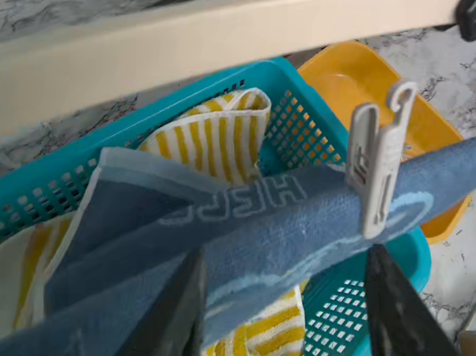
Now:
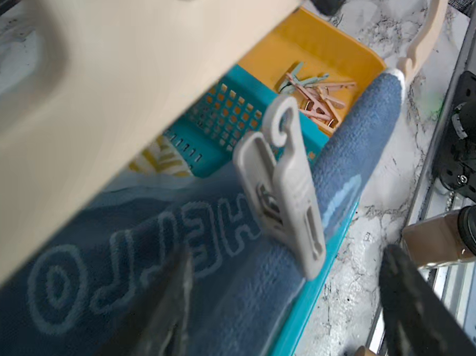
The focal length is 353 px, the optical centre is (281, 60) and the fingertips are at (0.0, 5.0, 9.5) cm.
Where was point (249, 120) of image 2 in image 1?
[321, 151]
